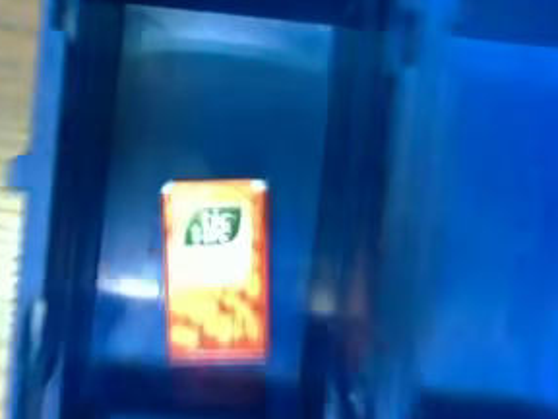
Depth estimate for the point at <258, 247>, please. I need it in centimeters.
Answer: about 20.0 centimeters
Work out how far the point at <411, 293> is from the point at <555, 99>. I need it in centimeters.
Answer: about 13.6 centimeters
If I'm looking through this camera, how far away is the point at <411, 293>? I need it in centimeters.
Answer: about 16.6 centimeters
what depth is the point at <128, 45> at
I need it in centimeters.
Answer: about 24.2 centimeters
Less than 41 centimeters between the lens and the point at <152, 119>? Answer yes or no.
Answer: yes
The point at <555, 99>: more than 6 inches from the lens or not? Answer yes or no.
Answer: yes
